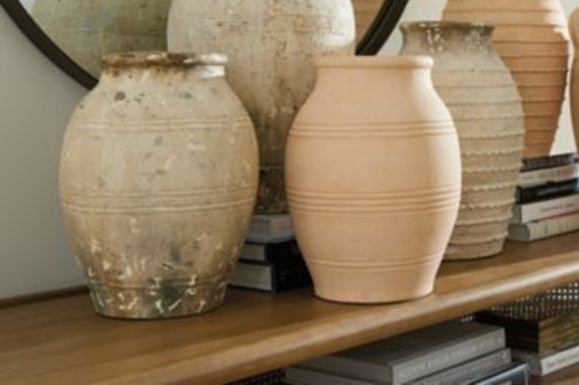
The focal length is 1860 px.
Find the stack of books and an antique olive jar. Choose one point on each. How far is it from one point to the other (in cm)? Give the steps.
Stack of books: pixel (554, 334), depth ≈ 334.3 cm
Antique olive jar: pixel (159, 185), depth ≈ 261.0 cm
Difference across the image ≈ 71.0 cm
Depth difference = 334.3 − 261.0 = 73.3 cm
Total distance = √(difference across the image² + depth difference²) = √(71.0² + 73.3²) = 102.0 cm
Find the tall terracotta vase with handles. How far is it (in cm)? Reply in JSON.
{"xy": [261, 22], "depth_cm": 290.7}
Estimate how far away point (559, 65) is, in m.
3.469
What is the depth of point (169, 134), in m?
2.628
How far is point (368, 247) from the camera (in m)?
2.762
